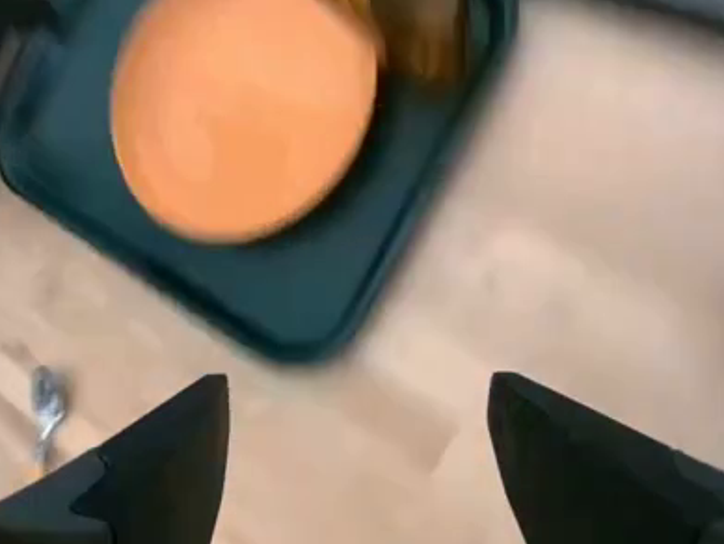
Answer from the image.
From where the picture was taken, pixel (x=43, y=371) is about 57.2 centimetres away.
The distance separating pixel (x=633, y=293) and pixel (x=635, y=142) is roughly 10.4 centimetres.
The estimated depth of pixel (x=60, y=451) from the camera is 56.0 centimetres.
